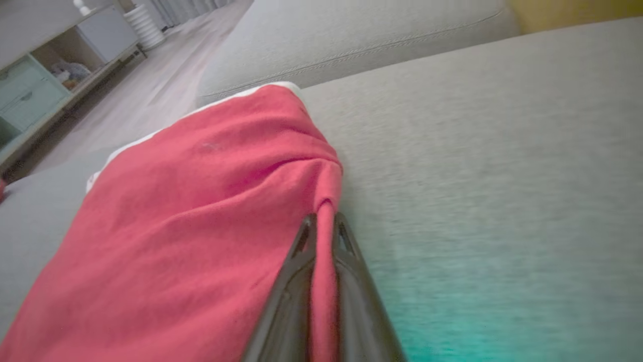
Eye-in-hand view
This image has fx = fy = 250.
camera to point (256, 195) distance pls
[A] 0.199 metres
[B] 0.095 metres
B
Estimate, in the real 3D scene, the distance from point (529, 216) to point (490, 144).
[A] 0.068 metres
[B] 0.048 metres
B
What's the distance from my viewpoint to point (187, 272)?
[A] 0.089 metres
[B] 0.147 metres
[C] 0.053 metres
A
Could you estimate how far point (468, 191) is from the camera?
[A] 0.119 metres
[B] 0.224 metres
A
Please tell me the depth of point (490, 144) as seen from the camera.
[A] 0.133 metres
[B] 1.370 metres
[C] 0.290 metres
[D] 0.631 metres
A
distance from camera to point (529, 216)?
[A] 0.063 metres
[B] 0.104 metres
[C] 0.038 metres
B
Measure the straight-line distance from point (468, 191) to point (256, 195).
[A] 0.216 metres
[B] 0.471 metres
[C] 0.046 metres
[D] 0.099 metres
D
